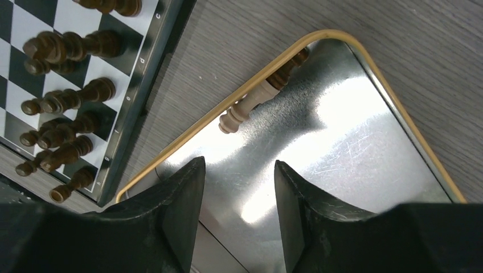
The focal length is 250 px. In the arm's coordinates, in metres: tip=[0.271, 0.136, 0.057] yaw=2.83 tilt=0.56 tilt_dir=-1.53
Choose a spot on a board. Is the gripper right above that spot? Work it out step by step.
Board: at (29, 17)
Spot straight below the gripper: (251, 140)
Offset right in the image ≈ -0.158 m
Offset up in the image ≈ 0.087 m
Image right, in the arm's axes = (cos(yaw), sin(yaw)) = (cos(2.83), sin(2.83)) = (-0.952, 0.307)
Image up, in the arm's axes = (-sin(yaw), cos(yaw)) = (-0.307, -0.952)
Move = offset right × image right + offset up × image up = -0.158 × (-0.952, 0.307) + 0.087 × (-0.307, -0.952) = (0.124, -0.131) m
Goal = tip + move = (0.271, 0.136) + (0.124, -0.131) = (0.395, 0.005) m
Distance to move = √(0.124² + (-0.131)²) = 0.180 m
Lined up (within 0.02 m)? 0.180 ≥ 0.02, so no
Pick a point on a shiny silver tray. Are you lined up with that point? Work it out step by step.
Shiny silver tray: at (334, 127)
Spot straight below the gripper: (251, 140)
Offset right in the image ≈ 0.060 m
Offset up in the image ≈ 0.014 m
Image right, in the arm's axes = (cos(yaw), sin(yaw)) = (cos(2.83), sin(2.83)) = (-0.952, 0.307)
Image up, in the arm's axes = (-sin(yaw), cos(yaw)) = (-0.307, -0.952)
Move = offset right × image right + offset up × image up = 0.060 × (-0.952, 0.307) + 0.014 × (-0.307, -0.952) = (-0.061, 0.005) m
Goal = tip + move = (0.271, 0.136) + (-0.061, 0.005) = (0.210, 0.141) m
Distance to move = √((-0.061)² + 0.005²) = 0.061 m
Lined up (within 0.02 m)? 0.061 ≥ 0.02, so no
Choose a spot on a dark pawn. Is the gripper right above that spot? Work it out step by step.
Dark pawn: at (74, 149)
Spot straight below the gripper: (251, 140)
Offset right in the image ≈ -0.136 m
Offset up in the image ≈ -0.009 m
Image right, in the arm's axes = (cos(yaw), sin(yaw)) = (cos(2.83), sin(2.83)) = (-0.952, 0.307)
Image up, in the arm's axes = (-sin(yaw), cos(yaw)) = (-0.307, -0.952)
Move = offset right × image right + offset up × image up = -0.136 × (-0.952, 0.307) + (-0.009) × (-0.307, -0.952) = (0.132, -0.033) m
Goal = tip + move = (0.271, 0.136) + (0.132, -0.033) = (0.403, 0.103) m
Distance to move = √(0.132² + (-0.033)²) = 0.136 m
Lined up (within 0.02 m)? 0.136 ≥ 0.02, so no
